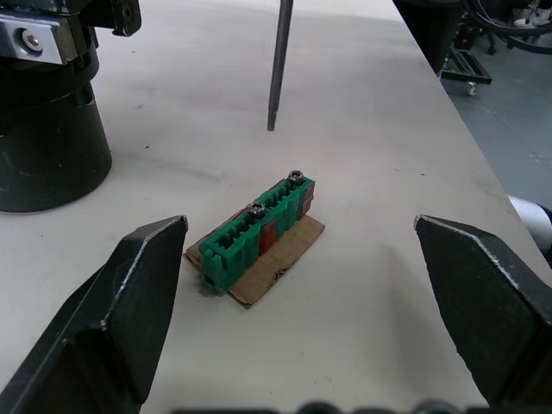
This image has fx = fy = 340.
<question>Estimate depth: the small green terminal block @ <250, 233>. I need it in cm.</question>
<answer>10.0 cm</answer>
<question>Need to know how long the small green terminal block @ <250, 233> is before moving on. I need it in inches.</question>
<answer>1.9 in</answer>
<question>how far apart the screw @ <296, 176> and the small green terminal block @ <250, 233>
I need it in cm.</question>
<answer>3.0 cm</answer>
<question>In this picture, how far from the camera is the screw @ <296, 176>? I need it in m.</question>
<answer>0.119 m</answer>
